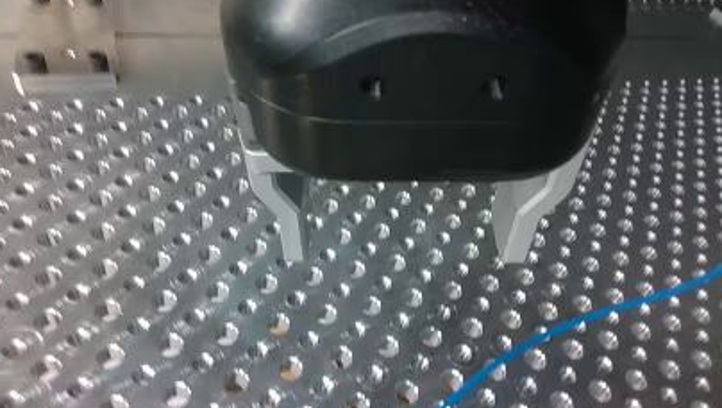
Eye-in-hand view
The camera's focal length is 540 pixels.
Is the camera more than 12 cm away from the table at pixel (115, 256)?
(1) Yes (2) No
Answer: 1
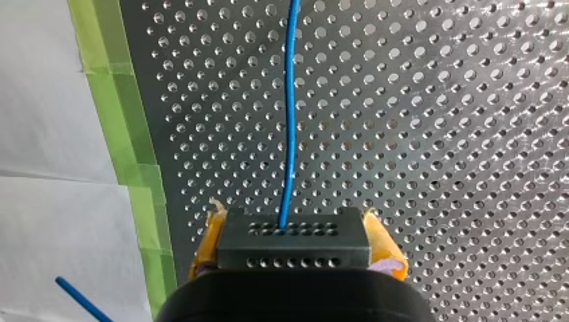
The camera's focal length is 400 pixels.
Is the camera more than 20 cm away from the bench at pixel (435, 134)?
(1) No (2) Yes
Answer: 2
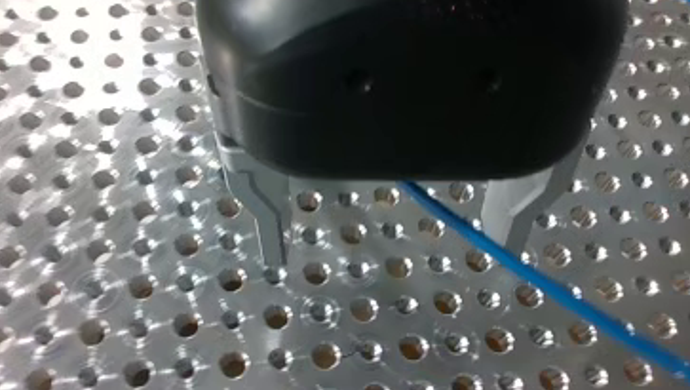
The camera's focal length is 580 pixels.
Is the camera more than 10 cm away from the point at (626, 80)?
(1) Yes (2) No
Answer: 1
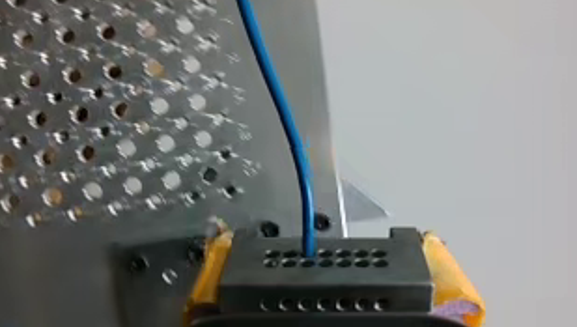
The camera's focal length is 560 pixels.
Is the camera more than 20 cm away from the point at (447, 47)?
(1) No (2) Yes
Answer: 2
